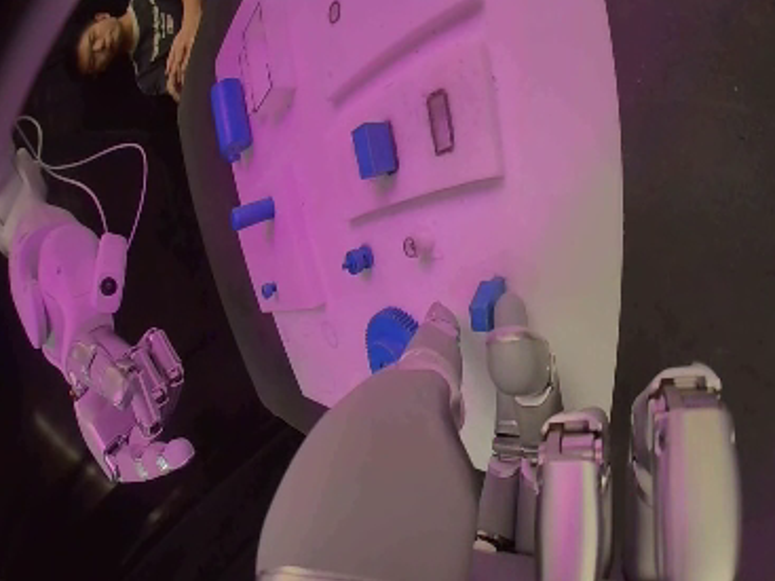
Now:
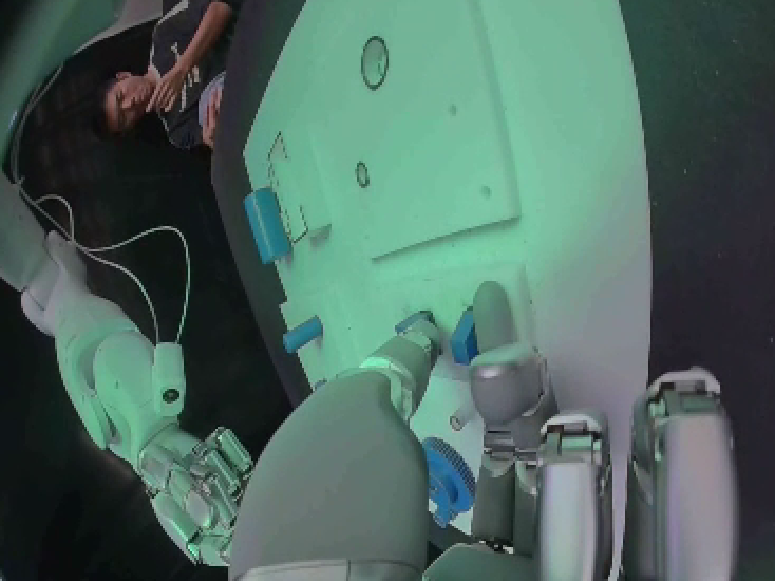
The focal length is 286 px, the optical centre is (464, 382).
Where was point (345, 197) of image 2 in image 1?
[314, 46]
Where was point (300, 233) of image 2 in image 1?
[264, 94]
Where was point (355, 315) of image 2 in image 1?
[310, 180]
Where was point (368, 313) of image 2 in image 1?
[323, 168]
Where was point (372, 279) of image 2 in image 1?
[331, 126]
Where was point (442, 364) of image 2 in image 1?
[397, 185]
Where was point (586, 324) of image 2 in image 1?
[553, 90]
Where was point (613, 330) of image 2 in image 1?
[583, 90]
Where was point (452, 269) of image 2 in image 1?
[415, 71]
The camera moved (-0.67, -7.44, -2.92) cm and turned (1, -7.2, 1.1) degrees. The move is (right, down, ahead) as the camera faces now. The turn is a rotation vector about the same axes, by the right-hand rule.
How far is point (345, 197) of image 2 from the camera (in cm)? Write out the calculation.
Match in image 1: (314, 46)
Lens distortion: too large to triangulate
Depth ~ 16.5 cm
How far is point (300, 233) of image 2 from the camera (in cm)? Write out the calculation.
Match in image 1: (264, 94)
Lens distortion: too large to triangulate
Depth ~ 18.9 cm
